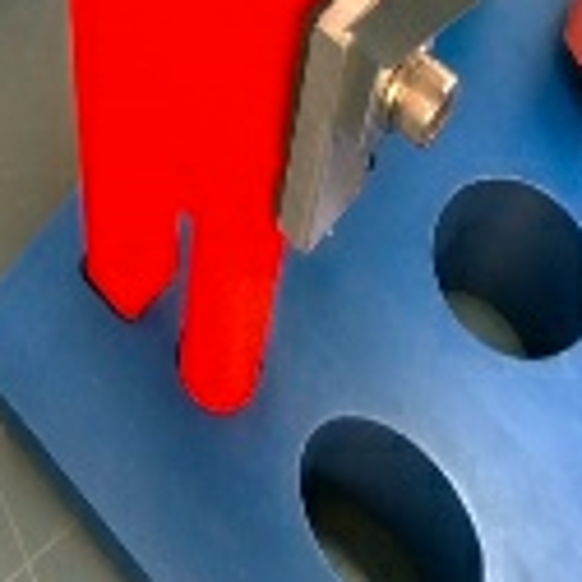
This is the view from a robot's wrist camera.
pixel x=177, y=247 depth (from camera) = 0.184 metres.
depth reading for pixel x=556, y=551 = 0.181 metres.
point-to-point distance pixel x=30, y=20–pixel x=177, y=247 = 0.161 metres.
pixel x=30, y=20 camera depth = 0.296 metres.
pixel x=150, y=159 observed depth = 0.143 metres.
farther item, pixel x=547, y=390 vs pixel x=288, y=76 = Pixel x=547, y=390.
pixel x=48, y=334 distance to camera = 0.189 metres.
